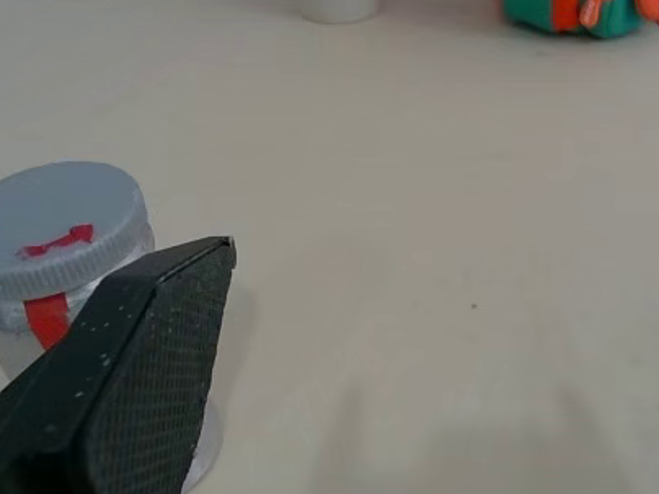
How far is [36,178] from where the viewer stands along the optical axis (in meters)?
0.186

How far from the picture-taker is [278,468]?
21.5 centimetres

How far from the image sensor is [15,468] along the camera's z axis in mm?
61

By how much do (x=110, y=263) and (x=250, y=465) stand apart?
0.295 feet

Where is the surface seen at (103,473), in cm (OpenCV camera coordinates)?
(-2.1, 2.2, 6.5)

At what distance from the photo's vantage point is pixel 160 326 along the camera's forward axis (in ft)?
0.254

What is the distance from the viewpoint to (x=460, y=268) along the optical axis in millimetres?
276

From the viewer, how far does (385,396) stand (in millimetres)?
232

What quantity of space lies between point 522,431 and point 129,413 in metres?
0.171

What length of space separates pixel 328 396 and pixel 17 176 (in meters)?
0.122

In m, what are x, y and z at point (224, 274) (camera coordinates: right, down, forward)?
(-0.016, 0.004, 0.105)

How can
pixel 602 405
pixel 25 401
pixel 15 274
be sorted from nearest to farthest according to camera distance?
pixel 25 401 < pixel 15 274 < pixel 602 405

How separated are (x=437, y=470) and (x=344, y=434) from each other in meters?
0.034

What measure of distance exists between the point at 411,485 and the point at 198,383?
134 mm

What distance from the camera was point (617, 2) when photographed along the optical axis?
435mm

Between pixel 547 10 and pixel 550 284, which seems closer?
pixel 550 284

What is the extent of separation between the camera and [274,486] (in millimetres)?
210

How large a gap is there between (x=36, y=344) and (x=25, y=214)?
3.3 cm

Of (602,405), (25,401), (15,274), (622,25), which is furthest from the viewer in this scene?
(622,25)

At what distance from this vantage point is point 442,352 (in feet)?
0.795

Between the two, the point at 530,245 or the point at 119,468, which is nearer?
the point at 119,468

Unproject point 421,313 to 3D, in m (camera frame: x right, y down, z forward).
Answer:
(0.038, 0.027, 0.259)

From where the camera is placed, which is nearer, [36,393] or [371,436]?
[36,393]
